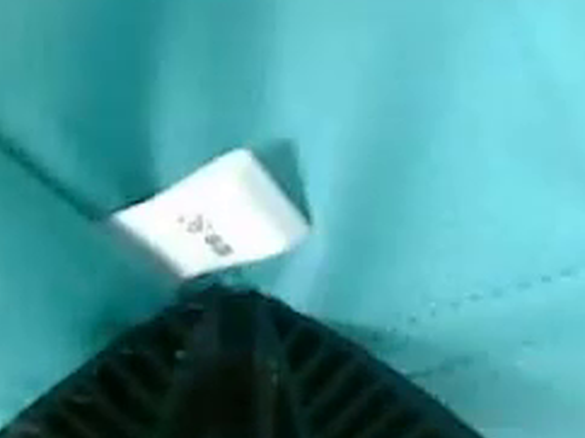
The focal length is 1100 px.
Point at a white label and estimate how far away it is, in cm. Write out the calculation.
Position in the image: (213, 214)
Endpoints: (185, 177), (233, 264)
Span in the image = sqrt((233 - 185)^2 + (264 - 177)^2) = 99 px
Actual span: about 1.2 cm
Distance = focal length * actual span / span in the image = 1100 * 1.2 / 99 = 13.3 cm
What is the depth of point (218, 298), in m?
0.127
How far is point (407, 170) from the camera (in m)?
0.121
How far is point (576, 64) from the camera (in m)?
0.117
